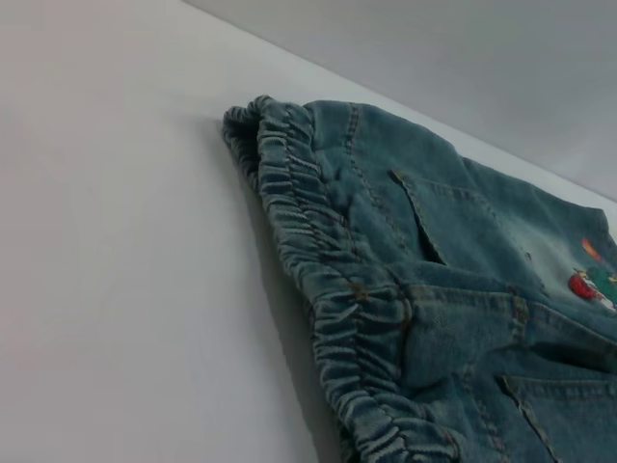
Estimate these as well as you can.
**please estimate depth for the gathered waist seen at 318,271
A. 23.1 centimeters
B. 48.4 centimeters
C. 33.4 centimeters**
A.

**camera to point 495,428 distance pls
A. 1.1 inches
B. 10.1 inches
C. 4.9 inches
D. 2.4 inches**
B.

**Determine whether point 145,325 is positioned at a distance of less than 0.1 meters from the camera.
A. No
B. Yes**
A.

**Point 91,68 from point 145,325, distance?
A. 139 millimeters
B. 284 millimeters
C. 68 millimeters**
A.

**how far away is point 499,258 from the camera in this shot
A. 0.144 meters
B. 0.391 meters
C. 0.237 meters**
B.

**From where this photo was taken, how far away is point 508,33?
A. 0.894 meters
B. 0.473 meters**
B.

